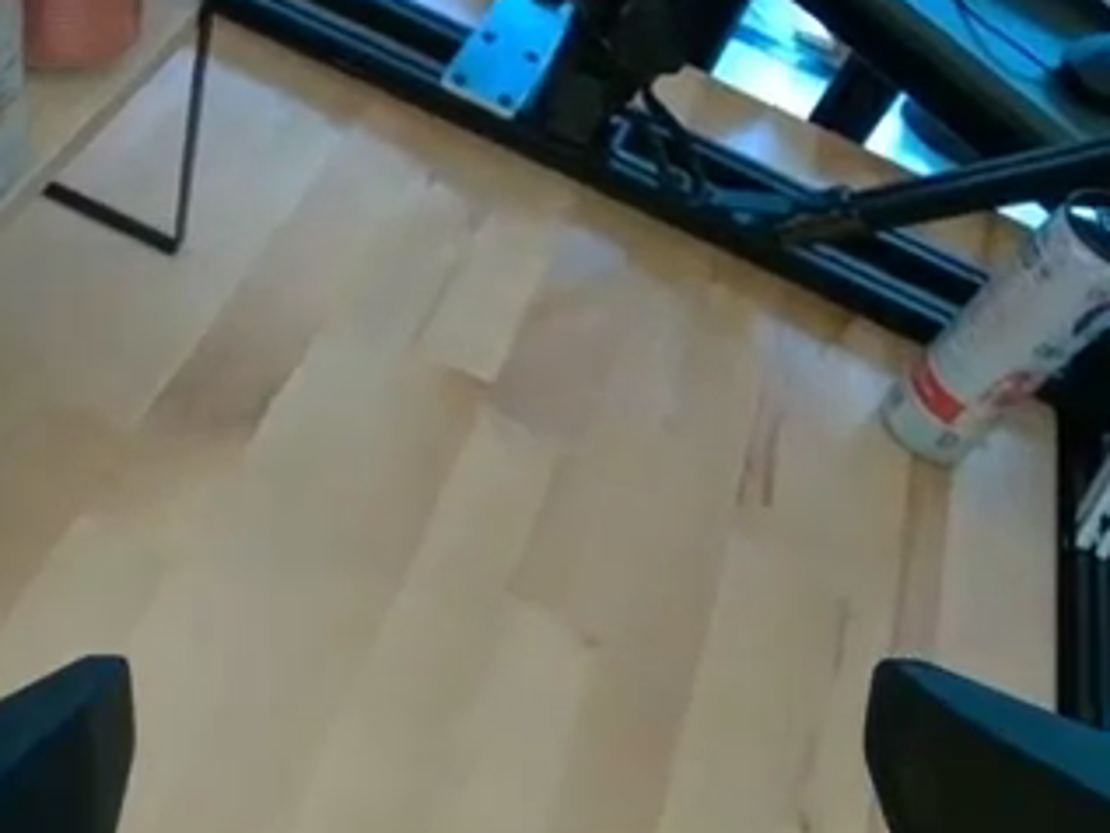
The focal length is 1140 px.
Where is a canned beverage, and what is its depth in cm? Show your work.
Pixel: (1087, 267)
Edges: (983, 288), (1060, 365)
Span in the image = sqrt((1060 - 983)^2 + (365 - 288)^2) = 109 px
Physical span: about 5.4 cm
Depth = focal length * physical span / span in the image = 1140 * 5.4 / 109 = 56.5 cm
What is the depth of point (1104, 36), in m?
0.80
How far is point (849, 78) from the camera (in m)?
0.87
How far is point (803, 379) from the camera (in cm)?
65.8
